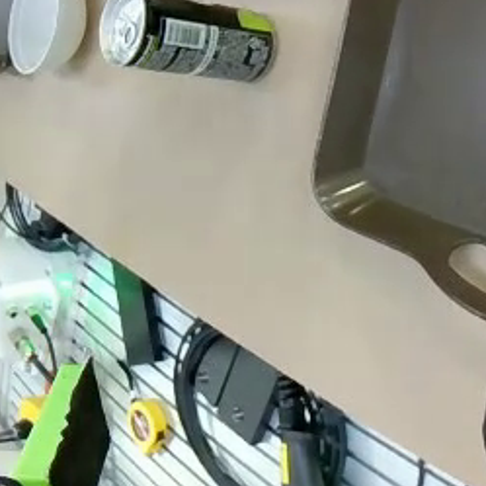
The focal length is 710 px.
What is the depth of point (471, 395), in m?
0.38
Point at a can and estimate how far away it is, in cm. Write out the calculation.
Location: (155, 32)
Endpoints: (181, 73), (193, 0)
Span in the image = √((193 − 181)² + (73 − 0)²) = 74 px
Physical span ≈ 4.8 cm
Distance from the camera = focal length × physical span / span in the image = 710 × 4.8 / 74 = 46.1 cm
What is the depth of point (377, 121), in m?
0.43
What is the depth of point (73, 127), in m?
0.71
